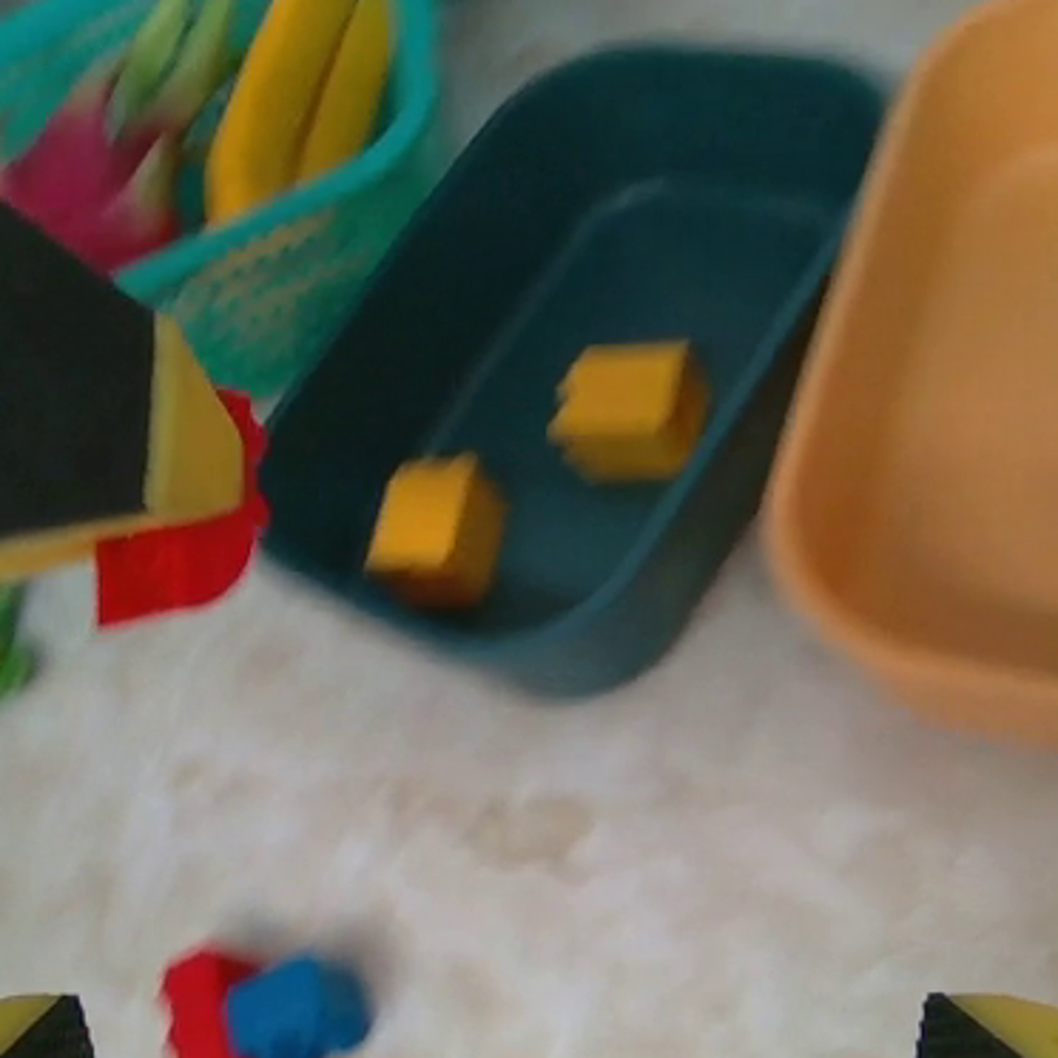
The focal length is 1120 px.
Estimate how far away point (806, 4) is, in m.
0.488
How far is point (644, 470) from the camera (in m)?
0.393
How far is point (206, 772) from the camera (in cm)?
42.3
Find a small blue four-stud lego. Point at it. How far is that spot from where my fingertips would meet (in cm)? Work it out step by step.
Where the fingertips would meet: at (508, 1051), depth: about 9.3 cm
Small blue four-stud lego: at (302, 1013), depth: about 32.4 cm
Forward = object depth - fingertip depth = 32.4 - 9.3 = 23.1 cm
Right of the fingertips: about -5.8 cm
Down from the fingertips: about 7.6 cm
Total distance = sqrt(forward^2 + right^2 + down^2) = sqrt(23.1^2 + (-5.8)^2 + 7.6^2) = 25.0 cm
